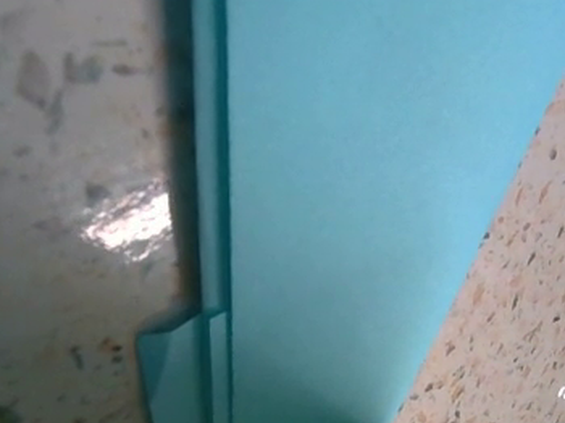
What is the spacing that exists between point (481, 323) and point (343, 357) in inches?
1.42

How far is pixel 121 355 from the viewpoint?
59 millimetres

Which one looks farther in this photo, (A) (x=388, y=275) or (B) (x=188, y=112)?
(A) (x=388, y=275)

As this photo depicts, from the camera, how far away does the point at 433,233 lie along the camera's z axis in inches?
3.27

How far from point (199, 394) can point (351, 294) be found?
0.071 ft

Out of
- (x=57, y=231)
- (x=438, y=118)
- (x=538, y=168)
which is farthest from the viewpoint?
(x=538, y=168)

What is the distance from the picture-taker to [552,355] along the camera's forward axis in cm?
12.9

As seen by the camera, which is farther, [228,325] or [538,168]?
[538,168]

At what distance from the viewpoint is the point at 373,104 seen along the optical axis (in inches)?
2.66

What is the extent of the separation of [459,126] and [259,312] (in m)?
0.035

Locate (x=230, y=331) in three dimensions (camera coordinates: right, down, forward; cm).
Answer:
(-0.5, 1.2, 6.5)

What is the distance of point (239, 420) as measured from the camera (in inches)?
2.76

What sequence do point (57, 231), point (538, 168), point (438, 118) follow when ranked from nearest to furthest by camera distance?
point (57, 231), point (438, 118), point (538, 168)

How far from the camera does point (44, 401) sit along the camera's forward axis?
0.182ft

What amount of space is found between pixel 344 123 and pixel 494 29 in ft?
0.089

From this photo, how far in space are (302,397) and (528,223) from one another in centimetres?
5.2

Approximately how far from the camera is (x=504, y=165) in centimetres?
9.0

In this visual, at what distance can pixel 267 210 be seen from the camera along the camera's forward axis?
0.207ft

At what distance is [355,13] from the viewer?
0.062m

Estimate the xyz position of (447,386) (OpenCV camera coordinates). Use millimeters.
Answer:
(28, 30, 102)

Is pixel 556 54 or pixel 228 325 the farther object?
pixel 556 54

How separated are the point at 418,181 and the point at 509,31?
0.023 meters

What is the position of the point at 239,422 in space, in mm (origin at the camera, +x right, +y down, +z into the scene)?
(-5, 24, 70)
